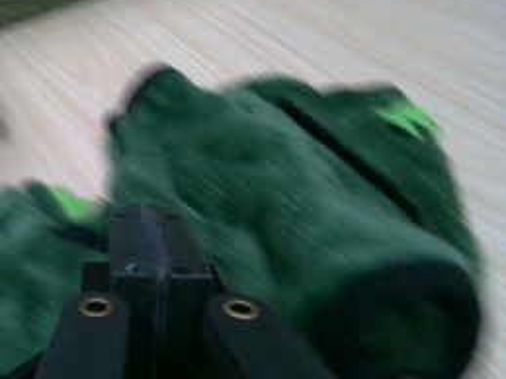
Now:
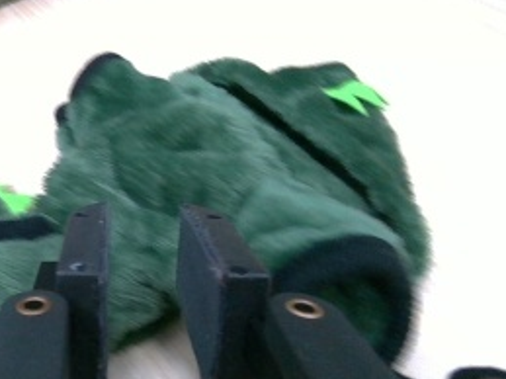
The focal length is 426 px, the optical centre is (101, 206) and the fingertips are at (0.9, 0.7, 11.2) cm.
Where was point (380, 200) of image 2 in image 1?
[431, 221]
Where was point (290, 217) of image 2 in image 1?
[355, 234]
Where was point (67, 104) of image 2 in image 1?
[122, 115]
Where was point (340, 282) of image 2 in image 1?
[407, 300]
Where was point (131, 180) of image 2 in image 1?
[190, 190]
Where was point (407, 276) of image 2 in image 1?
[476, 296]
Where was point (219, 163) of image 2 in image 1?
[278, 176]
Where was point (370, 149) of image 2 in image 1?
[421, 171]
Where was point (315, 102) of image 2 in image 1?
[368, 123]
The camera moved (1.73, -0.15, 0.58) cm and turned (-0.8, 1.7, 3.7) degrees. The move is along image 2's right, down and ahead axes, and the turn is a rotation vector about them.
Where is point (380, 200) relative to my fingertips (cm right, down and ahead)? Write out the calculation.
In image 1: (431, 221)
Lens distortion: small
With the camera's turn undone = (431, 221) rotated by (0.8, -1.7, -3.7) degrees = (411, 194)
Disparity in x = 411 − 380 = 31 px
Pixels from centre = 411 − 101 = 310 px
Depth = (focal length × move right − pixels from centre × move ahead) / disparity = (426 × 1.73 − 310 × 0.58) / 31 = (736.98 − 179.8) / 31 = 557.18 / 31 = 18.0 cm
Right of the camera = (x − centre x) × depth / focal length = (380 − 101) × 18.0 / 426 = 11.8 cm
Down from the camera = (y − centre y) × depth / focal length = (200 − 206) × 18.0 / 426 = -0.3 cm
From the fingertips = (right, down, depth) − fingertips = (11.8, -0.3, 18.0) − (0.9, 0.7, 11.2) = (10.9, -1.0, 6.8) cm
Would the fingertips close on that exact spot? no
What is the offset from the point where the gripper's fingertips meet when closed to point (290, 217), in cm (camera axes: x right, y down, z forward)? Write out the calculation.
In image 1: (355, 234)
Lens distortion: small
With the camera's turn undone = (355, 234) rotated by (0.8, -1.7, -3.7) degrees = (339, 212)
Disparity in x = 339 − 290 = 49 px
Pixels from centre = 339 − 101 = 238 px
Depth = (focal length × move right − pixels from centre × move ahead) / disparity = (426 × 1.73 − 238 × 0.58) / 49 = (736.98 − 138.04) / 49 = 598.94 / 49 = 12.2 cm
Right of the camera = (x − centre x) × depth / focal length = (290 − 101) × 12.2 / 426 = 5.4 cm
Down from the camera = (y − centre y) × depth / focal length = (217 − 206) × 12.2 / 426 = 0.3 cm
From the fingertips = (right, down, depth) − fingertips = (5.4, 0.3, 12.2) − (0.9, 0.7, 11.2) = (4.5, -0.4, 1.0) cm
Would the fingertips close on that exact spot? maybe
